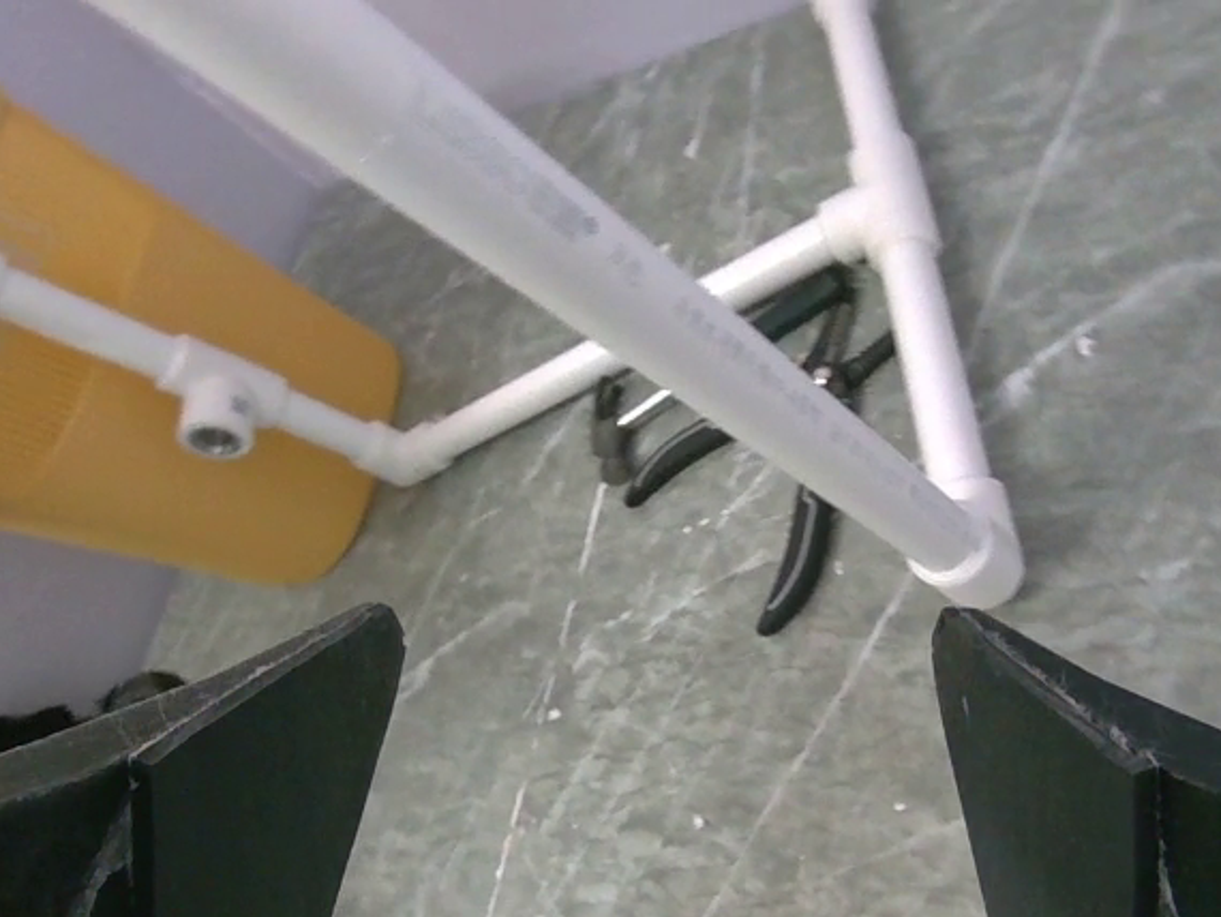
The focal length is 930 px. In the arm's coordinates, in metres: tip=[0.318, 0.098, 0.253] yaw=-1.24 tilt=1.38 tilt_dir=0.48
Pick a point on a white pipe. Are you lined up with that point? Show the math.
White pipe: at (315, 63)
Spot straight below the gripper: (1099, 812)
Error right in the picture: about -0.017 m
Error up in the picture: about 0.076 m
Picture right, in the arm's axes = (cos(yaw), sin(yaw)) = (cos(-1.24), sin(-1.24)) = (0.325, -0.946)
Picture up, in the arm's axes = (-sin(yaw), cos(yaw)) = (0.946, 0.325)
Move = error right * picture right + error up * picture up = -0.017 * (0.325, -0.946) + 0.076 * (0.946, 0.325) = (0.066, 0.041) m
Target = tip + move = (0.318, 0.098) + (0.066, 0.041) = (0.384, 0.139) m
Length of the move = sqrt(0.066^2 + 0.041^2) = 0.078 m
Lined up (within 0.02 m)? 0.078 >= 0.02, so no
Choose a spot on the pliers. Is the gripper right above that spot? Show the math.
Pliers: at (695, 444)
Spot straight below the gripper: (1099, 812)
Error right in the picture: about -0.167 m
Error up in the picture: about 0.198 m
Picture right, in the arm's axes = (cos(yaw), sin(yaw)) = (cos(-1.24), sin(-1.24)) = (0.325, -0.946)
Picture up, in the arm's axes = (-sin(yaw), cos(yaw)) = (0.946, 0.325)
Move = error right * picture right + error up * picture up = -0.167 * (0.325, -0.946) + 0.198 * (0.946, 0.325) = (0.133, 0.222) m
Target = tip + move = (0.318, 0.098) + (0.133, 0.222) = (0.451, 0.320) m
Length of the move = sqrt(0.133^2 + 0.222^2) = 0.259 m
Lined up (within 0.02 m)? 0.259 >= 0.02, so no
